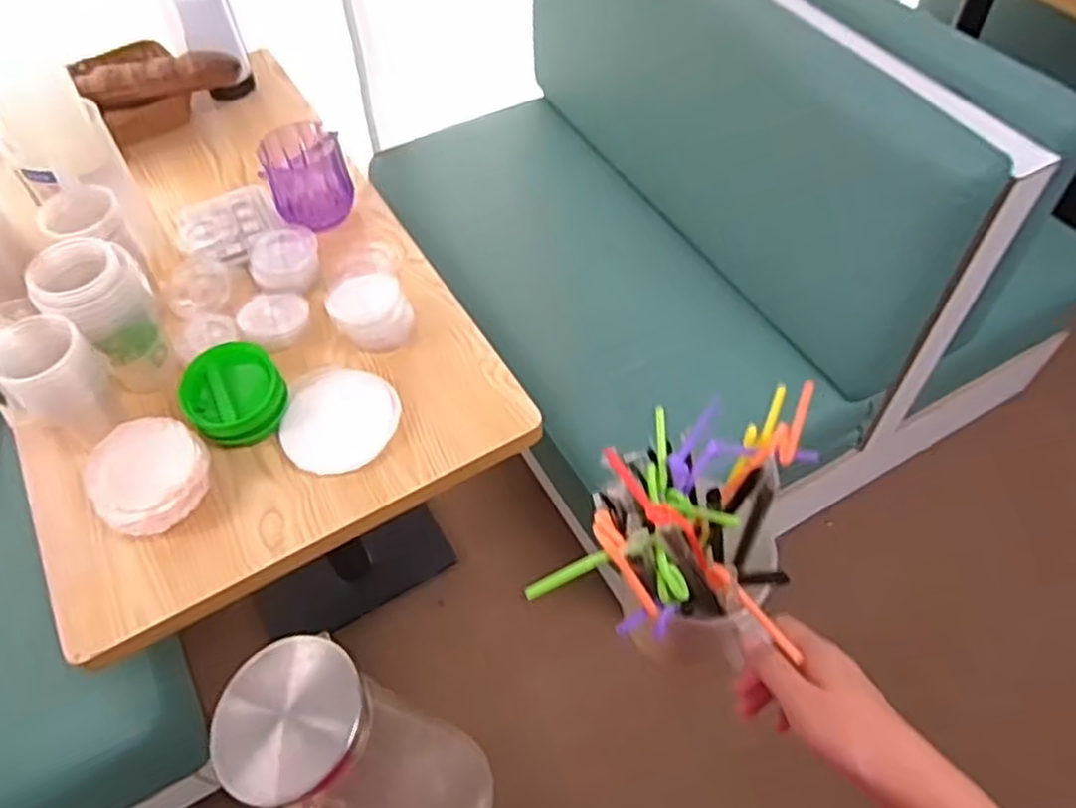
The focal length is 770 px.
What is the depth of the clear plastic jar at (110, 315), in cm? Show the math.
Edge pixels: (36, 254), (175, 377)
Real size ~ 23.2 cm
Apparent size = sqrt((175 - 36)**2 + (377 - 254)**2) = 186 px
Depth = focal length * real size / apparent size = 770 * 23.2 / 186 = 96.0 cm
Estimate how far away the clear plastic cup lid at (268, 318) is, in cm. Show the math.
Edge pixels: (235, 321), (310, 321)
Real size ~ 10.4 cm
Apparent size = 310 - 235 = 75 px
Depth = focal length * real size / apparent size = 770 * 10.4 / 75 = 106.8 cm
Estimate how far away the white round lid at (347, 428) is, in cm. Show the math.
Edge pixels: (280, 422), (399, 422)
Real size ~ 15.3 cm
Apparent size = 399 - 280 = 119 px
Depth = focal length * real size / apparent size = 770 * 15.3 / 119 = 99.0 cm
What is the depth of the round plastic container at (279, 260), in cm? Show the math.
Edge pixels: (248, 260), (319, 260)
Real size ~ 10.7 cm
Apparent size = 319 - 248 = 71 px
Depth = focal length * real size / apparent size = 770 * 10.7 / 71 = 116.0 cm
